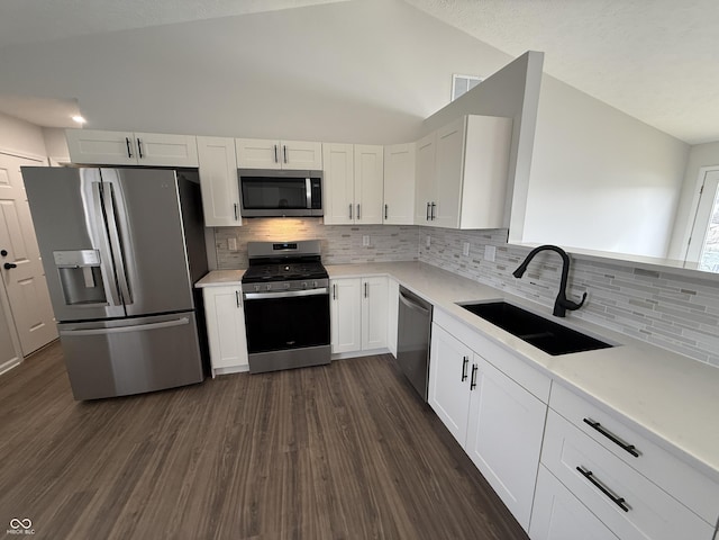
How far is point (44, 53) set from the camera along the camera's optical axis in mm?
2283

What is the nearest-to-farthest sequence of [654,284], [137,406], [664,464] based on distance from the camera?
1. [664,464]
2. [654,284]
3. [137,406]

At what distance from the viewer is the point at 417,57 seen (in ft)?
9.49

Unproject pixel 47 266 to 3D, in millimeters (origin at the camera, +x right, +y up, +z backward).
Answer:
(-2310, 29, -2018)

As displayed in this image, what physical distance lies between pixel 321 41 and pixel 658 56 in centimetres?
319

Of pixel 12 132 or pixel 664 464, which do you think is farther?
pixel 12 132

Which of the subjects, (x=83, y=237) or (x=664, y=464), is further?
(x=83, y=237)

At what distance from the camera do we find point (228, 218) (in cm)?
263

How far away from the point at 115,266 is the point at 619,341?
10.6 ft

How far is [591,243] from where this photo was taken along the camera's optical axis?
11.9 ft

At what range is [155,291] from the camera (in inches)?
87.0

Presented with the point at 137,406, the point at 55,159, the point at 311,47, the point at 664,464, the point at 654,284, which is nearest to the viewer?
the point at 664,464

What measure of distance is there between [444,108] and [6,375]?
500 centimetres

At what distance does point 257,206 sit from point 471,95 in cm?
211

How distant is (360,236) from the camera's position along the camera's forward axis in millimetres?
3219

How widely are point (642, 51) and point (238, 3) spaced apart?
369 centimetres

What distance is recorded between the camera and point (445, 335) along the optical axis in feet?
5.95

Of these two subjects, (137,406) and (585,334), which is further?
(137,406)

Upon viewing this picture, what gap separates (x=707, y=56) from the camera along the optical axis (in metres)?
2.47

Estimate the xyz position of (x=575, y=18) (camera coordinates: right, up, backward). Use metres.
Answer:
(1.87, 2.17, -2.36)

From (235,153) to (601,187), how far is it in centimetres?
431

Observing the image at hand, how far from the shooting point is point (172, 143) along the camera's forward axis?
2443 mm

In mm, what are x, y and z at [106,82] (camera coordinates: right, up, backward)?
(-2261, 1669, -2430)
